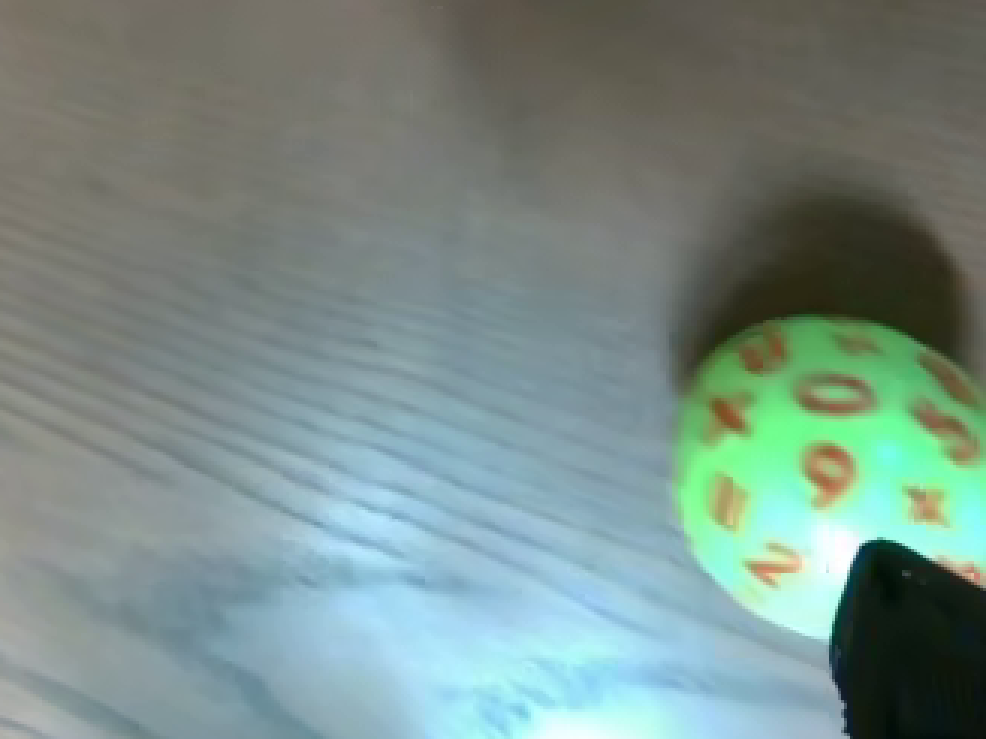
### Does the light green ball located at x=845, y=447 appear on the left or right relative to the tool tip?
right

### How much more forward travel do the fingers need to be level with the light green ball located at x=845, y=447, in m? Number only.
0.073

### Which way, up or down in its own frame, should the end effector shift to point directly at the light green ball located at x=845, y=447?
down

